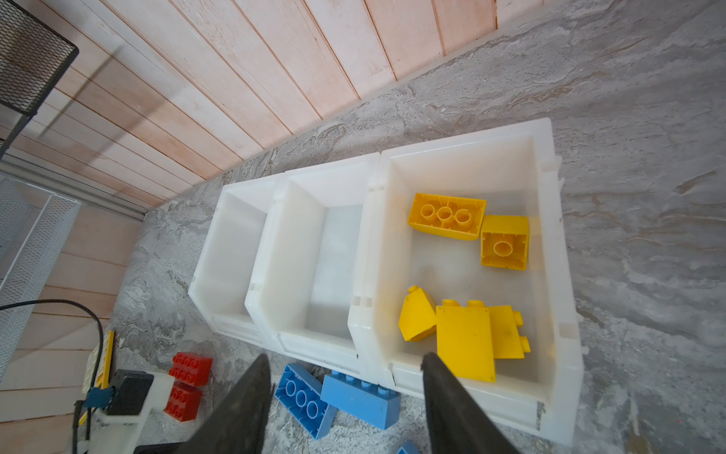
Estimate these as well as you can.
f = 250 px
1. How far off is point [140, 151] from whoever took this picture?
Roughly 21.4 inches
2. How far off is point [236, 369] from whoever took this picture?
Roughly 13.1 inches
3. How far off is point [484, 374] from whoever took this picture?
Roughly 5.8 inches
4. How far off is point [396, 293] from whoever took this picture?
Roughly 8.6 inches
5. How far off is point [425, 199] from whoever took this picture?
Roughly 9.8 inches
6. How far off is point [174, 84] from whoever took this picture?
Roughly 16.2 inches
